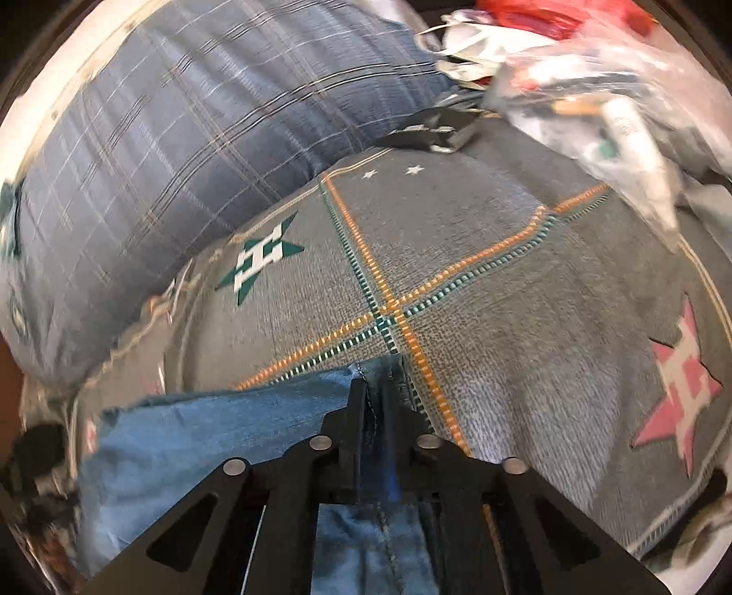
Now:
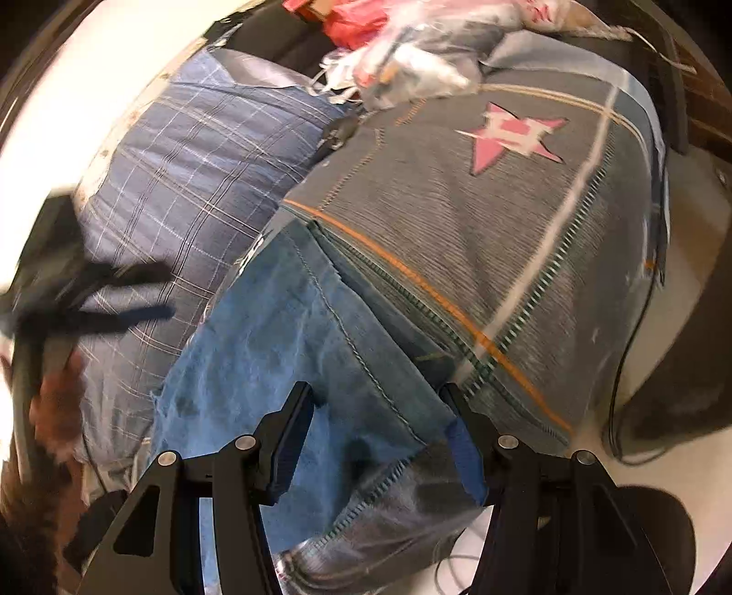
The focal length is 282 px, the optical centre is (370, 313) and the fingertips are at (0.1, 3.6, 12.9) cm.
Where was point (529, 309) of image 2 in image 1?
out of view
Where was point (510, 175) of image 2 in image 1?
[655, 471]
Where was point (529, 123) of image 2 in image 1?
[702, 379]
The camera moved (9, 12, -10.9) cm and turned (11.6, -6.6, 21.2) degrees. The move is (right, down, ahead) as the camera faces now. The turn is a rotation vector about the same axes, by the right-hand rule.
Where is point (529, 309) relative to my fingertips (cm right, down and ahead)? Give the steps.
In image 1: out of view, so can't triangulate
Estimated depth ≈ 12.0 cm
Right of the camera ≈ 7.6 cm
Down from the camera ≈ -0.2 cm
Offset = (right, down, depth) - fingertips = (7.6, -0.2, 12.0) - (0.1, 3.6, 12.9) = (7.5, -3.8, -0.9) cm
Between the fingers? no
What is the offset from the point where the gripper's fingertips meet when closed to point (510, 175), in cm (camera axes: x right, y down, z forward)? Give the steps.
In image 1: (655, 471)
Lens distortion: too large to triangulate
Estimated depth ≈ 14.6 cm
Right of the camera ≈ 8.8 cm
Down from the camera ≈ -8.7 cm
Offset = (right, down, depth) - fingertips = (8.8, -8.7, 14.6) - (0.1, 3.6, 12.9) = (8.7, -12.3, 1.7) cm
Between the fingers? no
